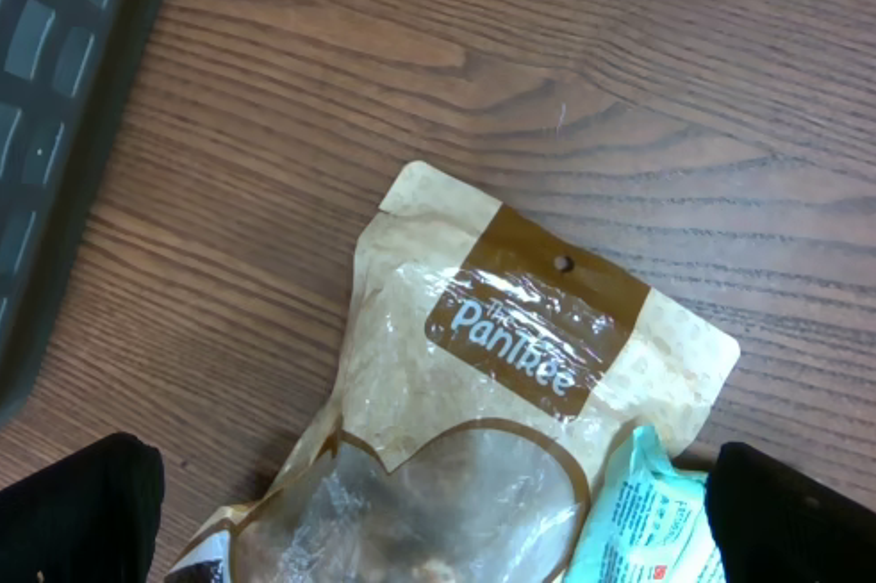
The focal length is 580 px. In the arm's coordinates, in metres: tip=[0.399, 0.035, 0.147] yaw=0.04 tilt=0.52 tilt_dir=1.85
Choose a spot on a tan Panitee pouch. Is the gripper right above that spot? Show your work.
Tan Panitee pouch: pixel (520, 352)
Spot straight below the gripper: (470, 366)
Error right in the image ≈ 0.018 m
Error up in the image ≈ 0.005 m
Image right, in the arm's axes = (cos(yaw), sin(yaw)) = (cos(0.04), sin(0.04)) = (0.999, 0.040)
Image up, in the arm's axes = (-sin(yaw), cos(yaw)) = (-0.040, 0.999)
Move = error right × image right + error up × image up = 0.018 × (0.999, 0.040) + 0.005 × (-0.040, 0.999) = (0.018, 0.006) m
Target = tip + move = (0.399, 0.035) + (0.018, 0.006) = (0.417, 0.041) m
Length of the move = √(0.018² + 0.006²) = 0.019 m
Lined up (within 0.02 m)? 0.019 < 0.02, so yes
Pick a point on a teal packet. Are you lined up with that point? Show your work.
Teal packet: pixel (646, 544)
Spot straight below the gripper: (470, 366)
Error right in the image ≈ 0.064 m
Error up in the image ≈ -0.062 m
Image right, in the arm's axes = (cos(yaw), sin(yaw)) = (cos(0.04), sin(0.04)) = (0.999, 0.040)
Image up, in the arm's axes = (-sin(yaw), cos(yaw)) = (-0.040, 0.999)
Move = error right × image right + error up × image up = 0.064 × (0.999, 0.040) + (-0.062) × (-0.040, 0.999) = (0.066, -0.059) m
Target = tip + move = (0.399, 0.035) + (0.066, -0.059) = (0.465, -0.024) m
Length of the move = √(0.066² + (-0.059)²) = 0.089 m
Lined up (within 0.02 m)? 0.089 ≥ 0.02, so no
